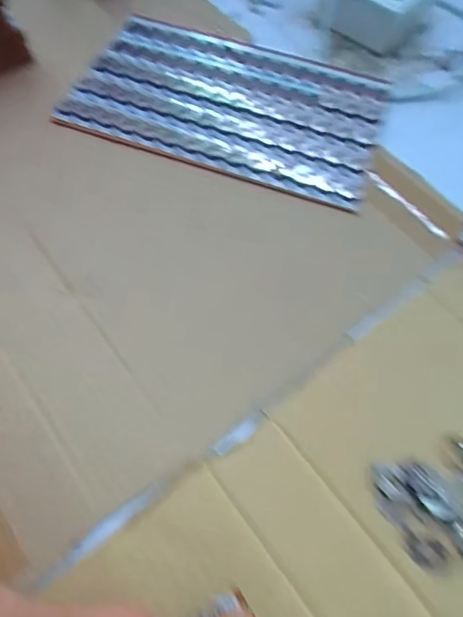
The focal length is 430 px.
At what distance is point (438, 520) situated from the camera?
0.733ft

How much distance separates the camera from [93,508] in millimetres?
224

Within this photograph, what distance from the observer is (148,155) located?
33.4 centimetres

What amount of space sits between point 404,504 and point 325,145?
26.3cm

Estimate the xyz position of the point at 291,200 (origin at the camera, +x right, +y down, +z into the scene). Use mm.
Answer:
(45, -82, 327)

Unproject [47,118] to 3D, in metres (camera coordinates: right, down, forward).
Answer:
(-0.148, -0.154, 0.347)

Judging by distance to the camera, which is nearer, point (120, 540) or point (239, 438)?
point (120, 540)

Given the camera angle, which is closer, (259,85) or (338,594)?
(338,594)

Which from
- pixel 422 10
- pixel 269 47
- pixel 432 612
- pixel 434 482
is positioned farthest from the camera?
pixel 422 10

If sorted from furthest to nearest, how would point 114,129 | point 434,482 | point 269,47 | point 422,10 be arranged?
point 422,10, point 269,47, point 114,129, point 434,482

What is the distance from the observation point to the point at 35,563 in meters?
0.21

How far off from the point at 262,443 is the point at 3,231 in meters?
0.22

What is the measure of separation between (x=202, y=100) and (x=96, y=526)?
0.32m

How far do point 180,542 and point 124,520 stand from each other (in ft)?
0.10

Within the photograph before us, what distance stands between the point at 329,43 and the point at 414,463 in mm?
397

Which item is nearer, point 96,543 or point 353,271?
point 96,543

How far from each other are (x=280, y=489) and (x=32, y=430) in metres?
0.14

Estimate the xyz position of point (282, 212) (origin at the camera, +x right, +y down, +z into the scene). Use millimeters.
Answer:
(39, -74, 332)

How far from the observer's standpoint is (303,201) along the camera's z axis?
32.6cm

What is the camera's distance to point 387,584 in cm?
21.1

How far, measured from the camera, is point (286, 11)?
1.511 feet

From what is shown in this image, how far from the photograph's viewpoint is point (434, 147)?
0.47 meters

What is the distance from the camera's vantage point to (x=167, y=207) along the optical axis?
34.9 centimetres
